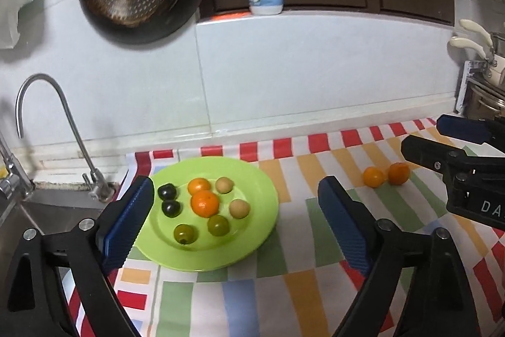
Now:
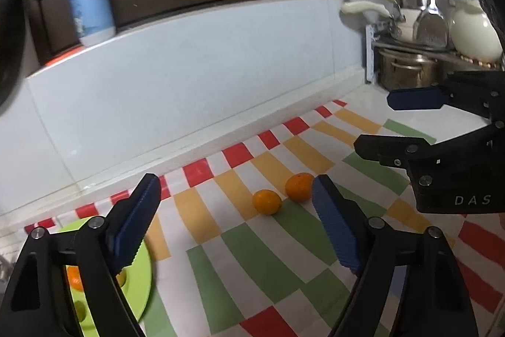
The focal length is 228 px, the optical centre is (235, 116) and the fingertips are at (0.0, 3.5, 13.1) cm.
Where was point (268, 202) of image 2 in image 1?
[375, 177]
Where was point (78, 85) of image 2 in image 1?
[245, 44]
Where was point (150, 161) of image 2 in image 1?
[282, 123]
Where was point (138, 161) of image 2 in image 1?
[272, 121]
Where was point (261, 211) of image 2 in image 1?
[367, 183]
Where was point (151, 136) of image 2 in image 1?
[291, 103]
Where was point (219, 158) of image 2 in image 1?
[337, 136]
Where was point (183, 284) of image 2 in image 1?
[299, 224]
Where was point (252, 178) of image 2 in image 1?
[362, 158]
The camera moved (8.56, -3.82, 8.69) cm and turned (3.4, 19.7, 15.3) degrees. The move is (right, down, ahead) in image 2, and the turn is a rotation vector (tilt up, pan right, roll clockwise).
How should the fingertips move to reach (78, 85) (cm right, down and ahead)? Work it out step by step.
Match in image 1: (245, 44)
Lens distortion: too large to triangulate
Depth ≈ 26.3 cm
Right of the camera ≈ -22.1 cm
Down from the camera ≈ -4.3 cm
From the fingertips = (right, down, depth) - fingertips = (-22.1, -4.3, 26.3) - (0.0, 3.5, 13.1) = (-22.1, -7.8, 13.2) cm
Between the fingers? no
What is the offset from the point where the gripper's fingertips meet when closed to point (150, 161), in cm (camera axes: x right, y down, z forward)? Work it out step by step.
Match in image 1: (282, 123)
Lens distortion: too large to triangulate
Depth ≈ 34.9 cm
Right of the camera ≈ -14.0 cm
Down from the camera ≈ 7.3 cm
From the fingertips = (right, down, depth) - fingertips = (-14.0, 7.3, 34.9) - (0.0, 3.5, 13.1) = (-14.0, 3.8, 21.8) cm
Between the fingers? no
